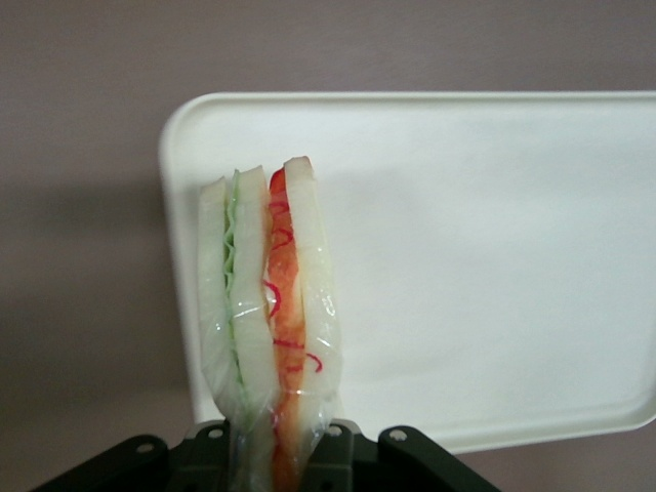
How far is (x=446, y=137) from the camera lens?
25.9 centimetres

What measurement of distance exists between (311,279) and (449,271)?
0.174 m

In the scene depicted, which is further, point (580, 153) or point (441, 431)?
point (441, 431)

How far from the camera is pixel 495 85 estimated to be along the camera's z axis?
0.255m

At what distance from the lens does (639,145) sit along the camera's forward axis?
0.280m

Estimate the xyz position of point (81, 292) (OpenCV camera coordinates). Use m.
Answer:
(-0.160, 0.027, 0.254)

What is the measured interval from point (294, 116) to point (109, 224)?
13.3 cm

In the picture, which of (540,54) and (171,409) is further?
(171,409)

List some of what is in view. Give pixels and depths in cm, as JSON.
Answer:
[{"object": "sandwich", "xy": [269, 318], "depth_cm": 12.6}, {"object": "tray", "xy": [461, 256], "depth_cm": 28.3}]

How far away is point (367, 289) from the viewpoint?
28.0cm

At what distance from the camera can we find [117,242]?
9.79 inches

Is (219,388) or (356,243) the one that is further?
(356,243)

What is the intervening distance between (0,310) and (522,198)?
13.86 inches

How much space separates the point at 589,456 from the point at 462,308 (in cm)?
20.1

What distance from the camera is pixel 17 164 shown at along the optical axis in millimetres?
230

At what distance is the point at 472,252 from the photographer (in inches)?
11.17

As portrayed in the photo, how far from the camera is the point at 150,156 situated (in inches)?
9.38

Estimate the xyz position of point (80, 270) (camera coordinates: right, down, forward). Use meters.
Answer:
(-0.159, 0.012, 0.250)
